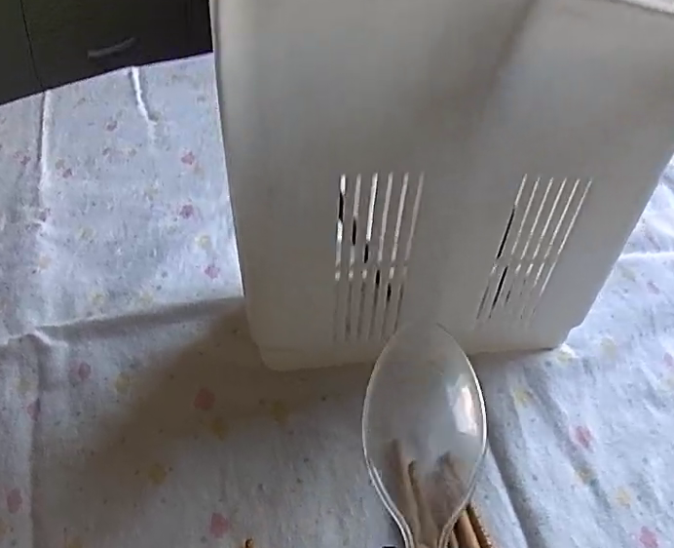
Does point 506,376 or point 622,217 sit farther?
point 506,376

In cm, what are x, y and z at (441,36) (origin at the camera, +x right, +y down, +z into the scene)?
(2.3, -5.8, 13.5)

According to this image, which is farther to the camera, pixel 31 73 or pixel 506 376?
pixel 31 73

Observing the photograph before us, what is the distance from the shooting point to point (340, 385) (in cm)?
23.1

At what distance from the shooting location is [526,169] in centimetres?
17.0

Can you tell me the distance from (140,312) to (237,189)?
11.2 centimetres

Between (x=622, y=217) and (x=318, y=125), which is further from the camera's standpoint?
(x=622, y=217)

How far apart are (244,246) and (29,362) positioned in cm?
12.7

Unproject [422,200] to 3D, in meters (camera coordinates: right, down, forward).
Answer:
(0.024, -0.022, 0.176)

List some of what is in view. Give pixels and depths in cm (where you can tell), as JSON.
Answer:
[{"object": "bench", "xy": [38, 368], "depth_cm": 23.7}, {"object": "white utensil holder", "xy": [429, 143], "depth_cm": 16.0}, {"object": "clear plastic spoon", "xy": [426, 418]}]

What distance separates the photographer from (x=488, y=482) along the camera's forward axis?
20.5cm

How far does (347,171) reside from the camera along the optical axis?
0.17 m

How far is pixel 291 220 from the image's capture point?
17.8 cm

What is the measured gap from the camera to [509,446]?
21.4 centimetres

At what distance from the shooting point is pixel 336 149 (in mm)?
159

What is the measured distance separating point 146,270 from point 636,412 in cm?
23.0

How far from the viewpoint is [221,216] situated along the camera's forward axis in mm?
301

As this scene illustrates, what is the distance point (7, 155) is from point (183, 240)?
6.90 inches
